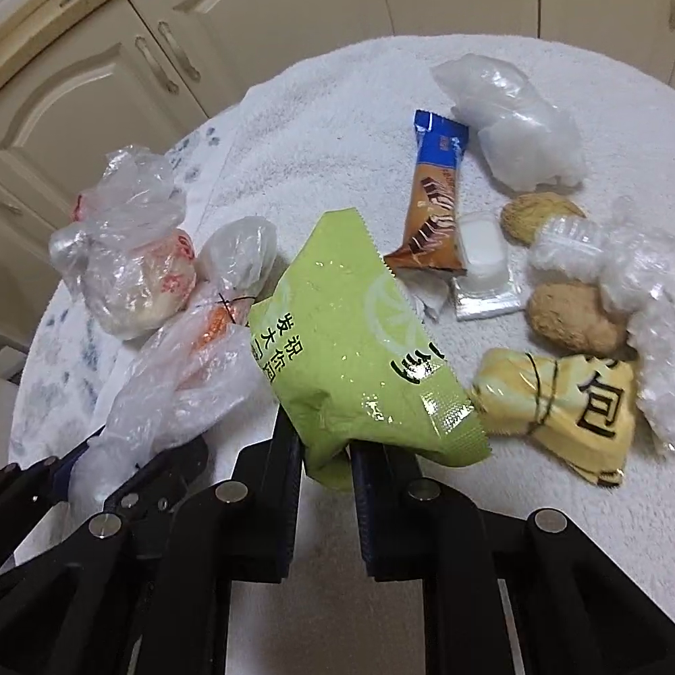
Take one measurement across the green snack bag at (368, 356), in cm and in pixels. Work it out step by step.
Physical span ~ 3.9 cm
Opposite edges: (283, 407), (422, 325)
Span in pixels = sqrt((422 - 283)**2 + (407 - 325)**2) = 161 px
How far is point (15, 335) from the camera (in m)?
0.687
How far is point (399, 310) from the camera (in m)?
0.092
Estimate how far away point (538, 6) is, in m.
0.698
